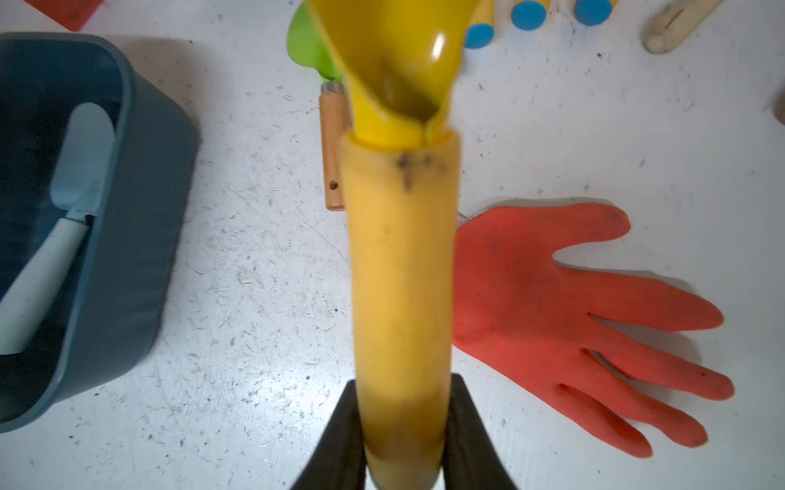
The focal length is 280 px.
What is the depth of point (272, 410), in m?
0.208
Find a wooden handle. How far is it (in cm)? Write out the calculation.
Pixel: (333, 106)
Endpoints: (333, 81), (340, 210)
Span in pixels = sqrt((340 - 333)**2 + (210 - 81)**2) = 129 px
Actual span ~ 8.9 cm
Distance from the camera = focal length * actual span / span in pixels = 280 * 8.9 / 129 = 19.3 cm
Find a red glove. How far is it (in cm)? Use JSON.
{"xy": [527, 301], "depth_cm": 17.8}
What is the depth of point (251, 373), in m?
0.213
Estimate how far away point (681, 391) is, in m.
0.175
